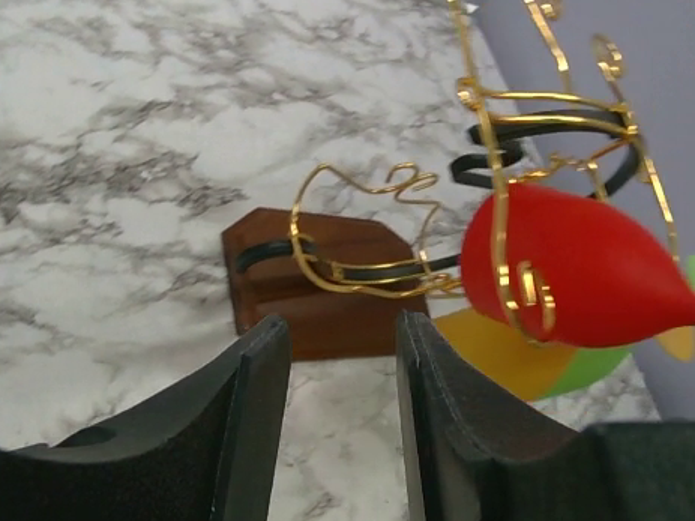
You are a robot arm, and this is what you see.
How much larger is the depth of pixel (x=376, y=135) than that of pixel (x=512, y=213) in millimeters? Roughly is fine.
408 millimetres
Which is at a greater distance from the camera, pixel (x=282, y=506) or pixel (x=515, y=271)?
pixel (x=282, y=506)
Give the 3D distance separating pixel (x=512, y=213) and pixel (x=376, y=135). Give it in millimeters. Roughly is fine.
429 millimetres
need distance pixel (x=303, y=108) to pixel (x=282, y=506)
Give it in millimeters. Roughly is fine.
392 millimetres
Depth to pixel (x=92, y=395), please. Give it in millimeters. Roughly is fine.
389 millimetres
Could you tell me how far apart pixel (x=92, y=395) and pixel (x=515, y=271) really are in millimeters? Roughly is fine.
286 millimetres
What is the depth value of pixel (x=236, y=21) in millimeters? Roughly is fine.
618 millimetres
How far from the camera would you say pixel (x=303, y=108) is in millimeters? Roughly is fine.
626 millimetres
